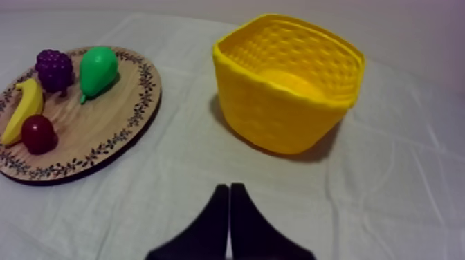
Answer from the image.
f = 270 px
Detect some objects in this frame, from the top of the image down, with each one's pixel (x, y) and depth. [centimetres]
green toy pear: [99, 65]; 35.0 cm
purple toy grapes: [55, 69]; 34.0 cm
yellow basket: [284, 82]; 46.1 cm
yellow toy banana: [31, 103]; 29.9 cm
round wooden plate: [88, 133]; 31.4 cm
red plastic apple: [38, 134]; 26.4 cm

